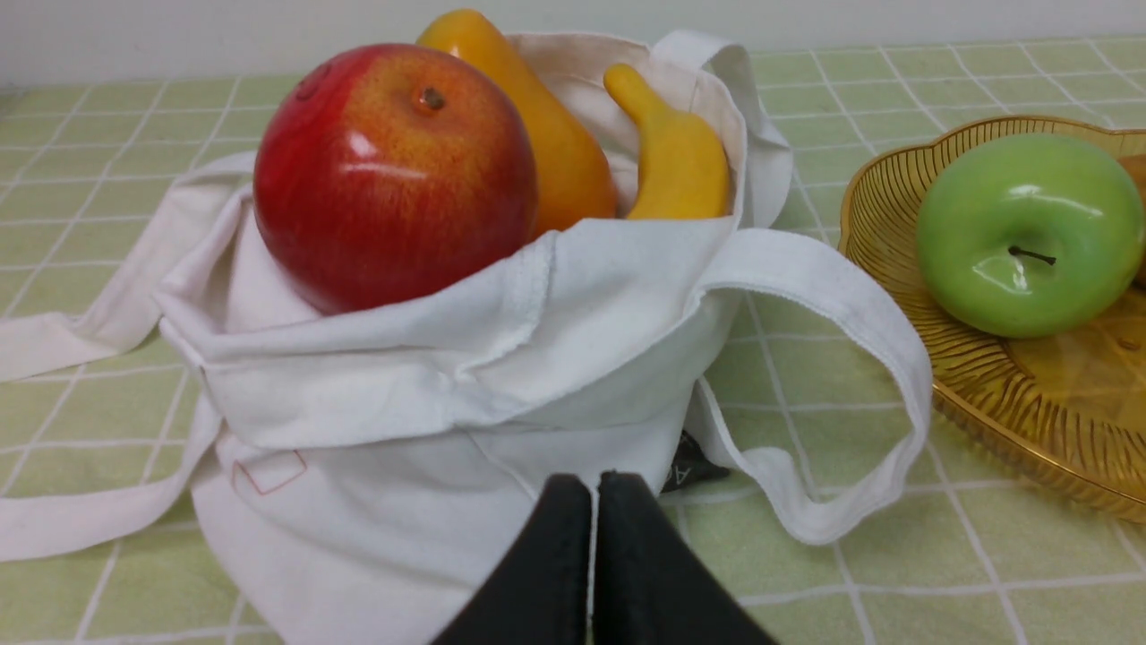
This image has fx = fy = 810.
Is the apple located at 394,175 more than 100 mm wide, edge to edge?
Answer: No.
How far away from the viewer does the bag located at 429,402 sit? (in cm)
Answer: It's 20.9 cm away.
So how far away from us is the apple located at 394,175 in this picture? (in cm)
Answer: I'd estimate 19.9 cm.
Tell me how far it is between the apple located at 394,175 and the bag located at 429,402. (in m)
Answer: Straight line: 0.058 m.
